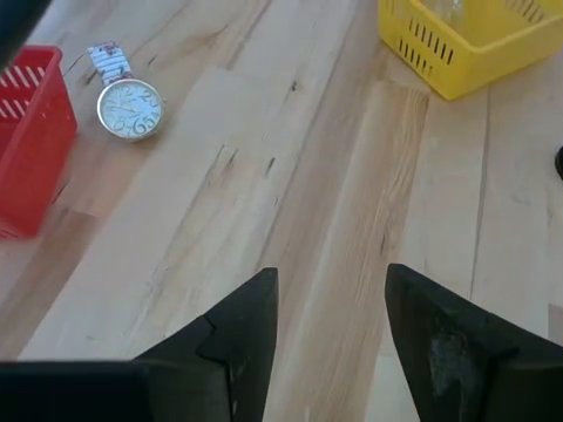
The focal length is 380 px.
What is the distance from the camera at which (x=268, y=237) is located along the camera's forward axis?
0.230m

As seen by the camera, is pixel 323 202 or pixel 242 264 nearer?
pixel 242 264

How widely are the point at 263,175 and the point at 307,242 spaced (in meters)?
0.056

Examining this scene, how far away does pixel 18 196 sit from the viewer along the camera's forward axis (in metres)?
0.206

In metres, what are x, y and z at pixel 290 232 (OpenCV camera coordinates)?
(0.006, 0.013, 0.231)

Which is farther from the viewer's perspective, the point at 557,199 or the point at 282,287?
the point at 557,199

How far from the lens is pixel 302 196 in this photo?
0.801ft

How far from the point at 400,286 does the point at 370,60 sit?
263mm

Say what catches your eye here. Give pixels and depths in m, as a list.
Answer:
- small watch [130,106]: 0.256 m

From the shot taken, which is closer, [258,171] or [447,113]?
[258,171]

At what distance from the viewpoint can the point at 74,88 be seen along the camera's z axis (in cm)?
29.6

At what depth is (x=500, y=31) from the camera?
32.8 centimetres

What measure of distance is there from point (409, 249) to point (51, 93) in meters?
0.232

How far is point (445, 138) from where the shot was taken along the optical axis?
26.6cm

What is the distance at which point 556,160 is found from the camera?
0.254 meters

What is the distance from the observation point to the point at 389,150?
26.2cm

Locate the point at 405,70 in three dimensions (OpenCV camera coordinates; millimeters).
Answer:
(100, -113, 301)

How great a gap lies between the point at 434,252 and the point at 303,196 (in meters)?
0.088
